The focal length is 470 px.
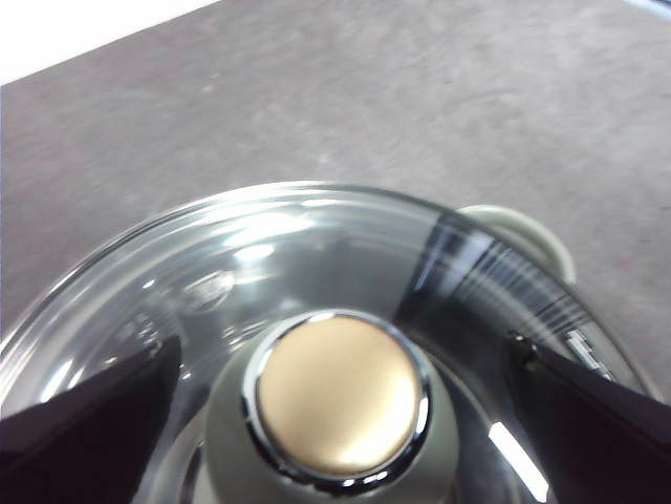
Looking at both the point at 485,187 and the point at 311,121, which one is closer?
the point at 485,187

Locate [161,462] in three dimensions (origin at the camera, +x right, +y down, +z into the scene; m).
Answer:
(-0.075, 0.087, 0.198)

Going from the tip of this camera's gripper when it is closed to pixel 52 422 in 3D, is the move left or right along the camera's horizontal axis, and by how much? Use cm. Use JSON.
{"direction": "left", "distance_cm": 5.1}

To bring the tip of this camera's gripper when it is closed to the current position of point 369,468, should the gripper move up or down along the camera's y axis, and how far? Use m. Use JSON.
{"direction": "down", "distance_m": 0.023}

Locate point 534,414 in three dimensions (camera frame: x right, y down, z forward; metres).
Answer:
(0.047, 0.039, 0.117)

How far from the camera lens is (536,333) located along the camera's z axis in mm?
210

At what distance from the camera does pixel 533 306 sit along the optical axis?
0.699 ft

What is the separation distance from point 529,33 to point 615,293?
1.245 ft

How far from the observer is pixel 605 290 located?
0.378m

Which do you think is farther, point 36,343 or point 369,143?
point 369,143

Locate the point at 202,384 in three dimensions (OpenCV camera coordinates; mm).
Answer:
(-62, 59, 212)

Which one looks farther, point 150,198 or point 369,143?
point 369,143

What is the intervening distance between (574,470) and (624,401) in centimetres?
2.1

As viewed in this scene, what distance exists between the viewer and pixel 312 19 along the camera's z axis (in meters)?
0.592

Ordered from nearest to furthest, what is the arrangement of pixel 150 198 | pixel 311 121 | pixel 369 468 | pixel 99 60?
1. pixel 369 468
2. pixel 150 198
3. pixel 311 121
4. pixel 99 60

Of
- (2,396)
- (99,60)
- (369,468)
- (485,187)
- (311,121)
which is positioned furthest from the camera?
(99,60)

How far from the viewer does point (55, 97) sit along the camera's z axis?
47.4 cm

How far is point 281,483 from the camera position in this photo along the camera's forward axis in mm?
112

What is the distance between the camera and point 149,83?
0.493 m

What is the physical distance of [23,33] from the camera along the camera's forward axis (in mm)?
469

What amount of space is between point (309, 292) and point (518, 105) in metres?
0.385

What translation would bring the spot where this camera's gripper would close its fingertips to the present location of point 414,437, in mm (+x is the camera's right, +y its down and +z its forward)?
(18, 18, -16)

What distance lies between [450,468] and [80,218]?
1.187 feet

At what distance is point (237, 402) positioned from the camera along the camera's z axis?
0.407 ft

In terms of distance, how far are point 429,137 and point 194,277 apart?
324 mm

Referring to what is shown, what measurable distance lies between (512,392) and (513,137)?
40.2cm

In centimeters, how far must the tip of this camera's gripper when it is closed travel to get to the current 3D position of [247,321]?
10.3
